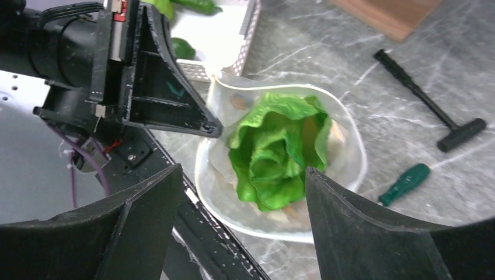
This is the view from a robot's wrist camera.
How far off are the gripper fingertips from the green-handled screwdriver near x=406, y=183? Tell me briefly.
0.328 m in a straight line.
